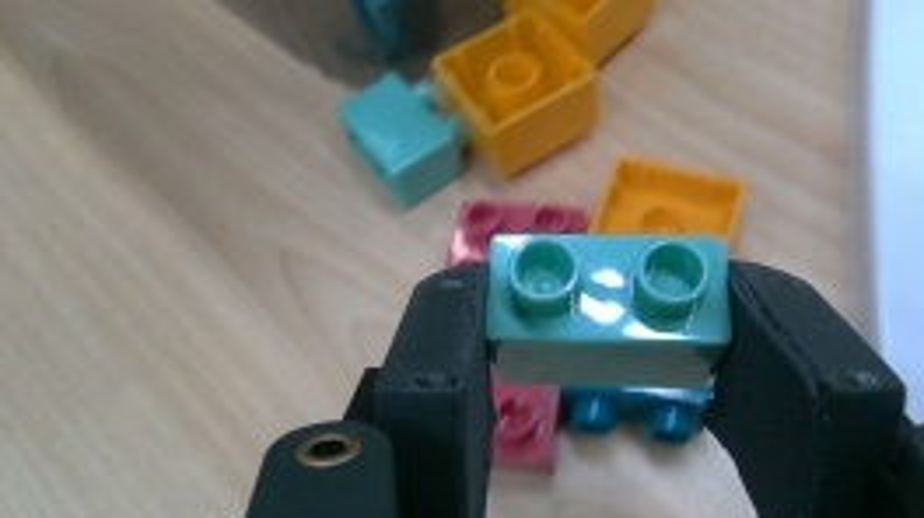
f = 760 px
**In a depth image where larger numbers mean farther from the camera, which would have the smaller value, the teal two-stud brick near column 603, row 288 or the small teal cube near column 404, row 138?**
The teal two-stud brick.

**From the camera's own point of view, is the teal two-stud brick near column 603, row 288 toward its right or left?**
Right.

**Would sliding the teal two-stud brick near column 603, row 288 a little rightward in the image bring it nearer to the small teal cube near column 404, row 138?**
No.

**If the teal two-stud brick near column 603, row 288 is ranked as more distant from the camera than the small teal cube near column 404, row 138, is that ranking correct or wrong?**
Wrong.

